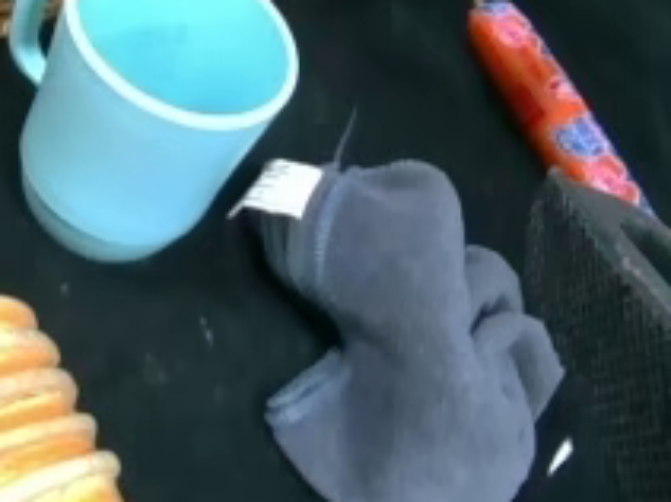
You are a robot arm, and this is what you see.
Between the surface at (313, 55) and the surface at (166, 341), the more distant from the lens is the surface at (313, 55).
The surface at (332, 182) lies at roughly 40.0 centimetres from the camera.
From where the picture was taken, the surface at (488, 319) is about 40.8 centimetres away.
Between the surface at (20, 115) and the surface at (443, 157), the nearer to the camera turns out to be the surface at (20, 115).
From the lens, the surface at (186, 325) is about 38.2 centimetres away.
